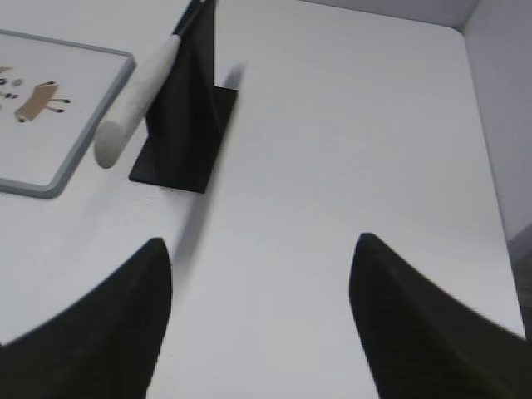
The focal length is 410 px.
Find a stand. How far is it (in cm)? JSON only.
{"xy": [183, 115], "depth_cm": 37.5}
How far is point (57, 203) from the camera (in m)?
0.39
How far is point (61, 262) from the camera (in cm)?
35.3
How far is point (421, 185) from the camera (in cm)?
43.5
